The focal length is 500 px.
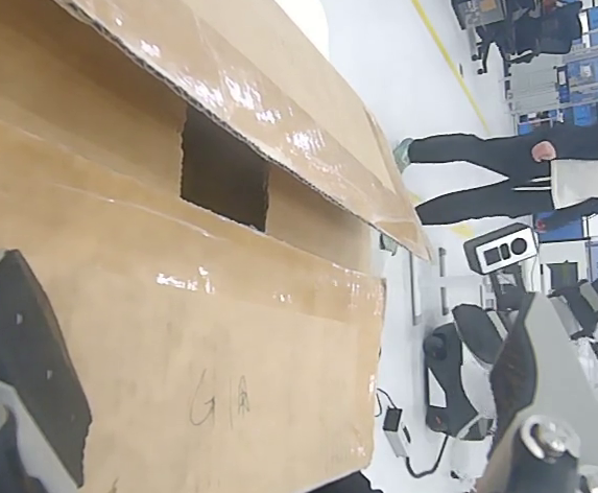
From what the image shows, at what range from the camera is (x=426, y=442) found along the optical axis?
3035 millimetres

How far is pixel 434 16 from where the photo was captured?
4.121m

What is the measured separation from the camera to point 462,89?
493.0 cm

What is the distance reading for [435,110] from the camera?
3.956m

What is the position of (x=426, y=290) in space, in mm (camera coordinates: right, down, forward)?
(819, 285, 3232)

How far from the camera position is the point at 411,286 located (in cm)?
299.3

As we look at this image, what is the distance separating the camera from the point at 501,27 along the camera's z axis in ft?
18.414

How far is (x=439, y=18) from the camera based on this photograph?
13.936ft

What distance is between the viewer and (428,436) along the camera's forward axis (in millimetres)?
3076

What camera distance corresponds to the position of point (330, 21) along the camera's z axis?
2.304 m
